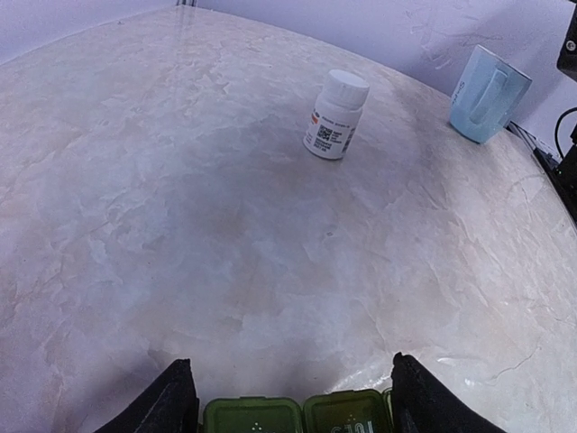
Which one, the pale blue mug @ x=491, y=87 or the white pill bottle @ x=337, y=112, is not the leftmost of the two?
The pale blue mug
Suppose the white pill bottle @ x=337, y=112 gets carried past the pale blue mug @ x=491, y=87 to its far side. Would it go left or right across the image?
Right
